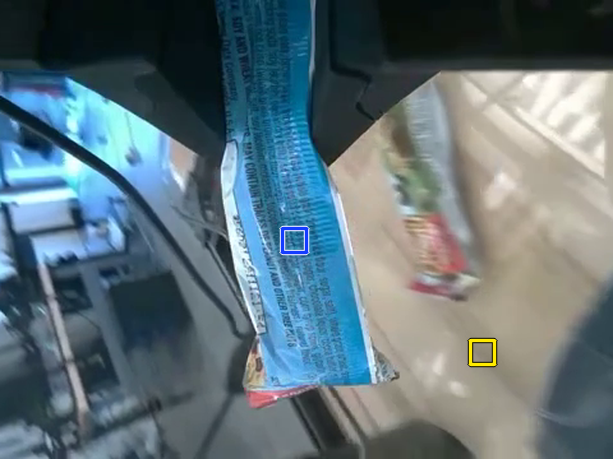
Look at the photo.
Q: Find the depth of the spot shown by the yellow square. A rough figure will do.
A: roughly 217 millimeters
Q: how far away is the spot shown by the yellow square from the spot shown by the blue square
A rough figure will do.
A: roughly 173 millimeters
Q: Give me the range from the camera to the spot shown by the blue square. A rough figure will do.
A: roughly 88 millimeters
